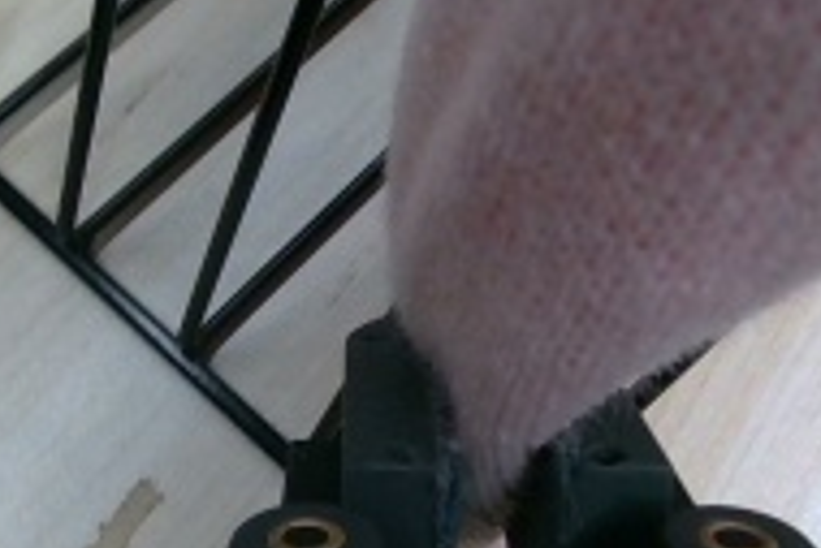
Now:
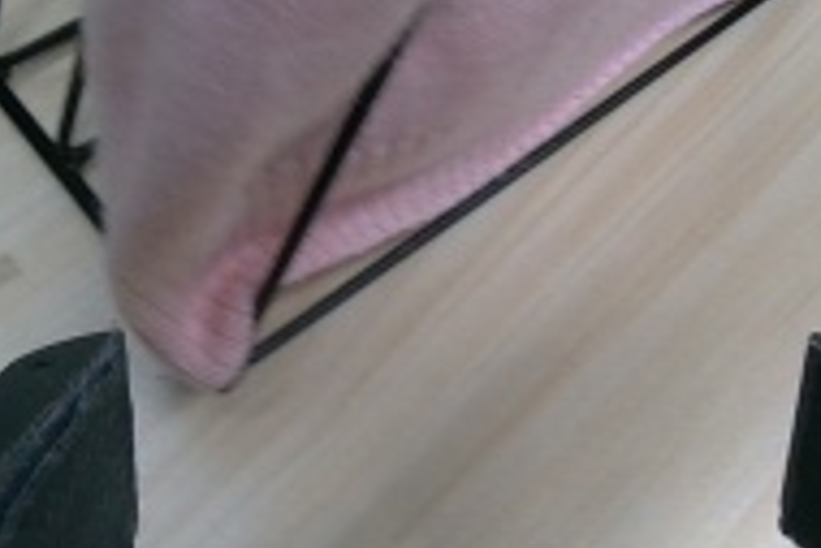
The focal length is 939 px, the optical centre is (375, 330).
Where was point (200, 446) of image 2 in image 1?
out of view
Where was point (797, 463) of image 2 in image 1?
on the gripper
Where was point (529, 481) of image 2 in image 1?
out of view
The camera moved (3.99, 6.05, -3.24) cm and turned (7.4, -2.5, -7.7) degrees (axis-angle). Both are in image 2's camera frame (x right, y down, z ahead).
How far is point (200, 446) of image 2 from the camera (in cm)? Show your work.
Same point in image 1: out of view, so can't triangulate
Estimated depth ≈ 18.9 cm
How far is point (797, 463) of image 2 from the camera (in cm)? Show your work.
Same point in image 1: it moves with the camera, so can't triangulate
Estimated depth ≈ 9.6 cm
